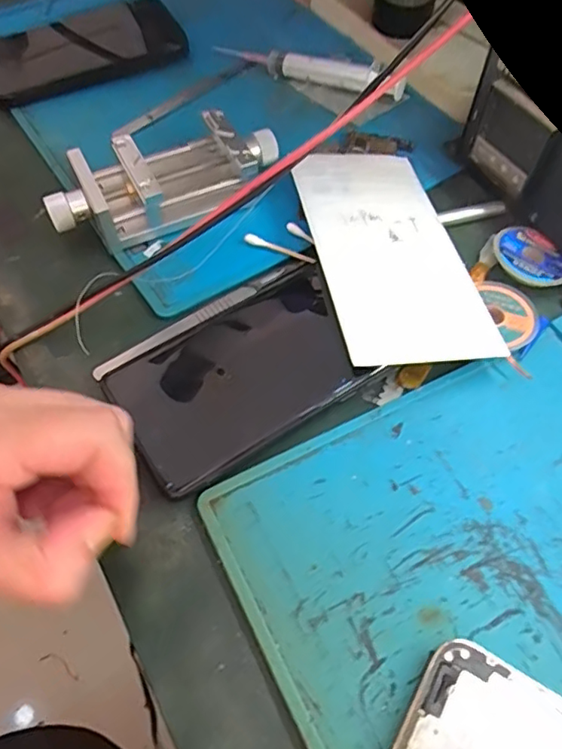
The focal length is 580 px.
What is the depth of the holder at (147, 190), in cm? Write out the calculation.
Edges: (48, 216), (277, 140)
True size ≈ 14.2 cm
Size in pixels = √((277 - 48)² + (216 - 140)²) = 241 px
Distance = focal length · true size / size in pixels = 580 · 14.2 / 241 = 34.2 cm
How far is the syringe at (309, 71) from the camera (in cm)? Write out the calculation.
Edges: (212, 48), (405, 86)
True size ≈ 13.9 cm
Size in pixels = √((405 - 212)² + (86 - 48)²) = 197 px
Distance = focal length · true size / size in pixels = 580 · 13.9 / 197 = 40.9 cm
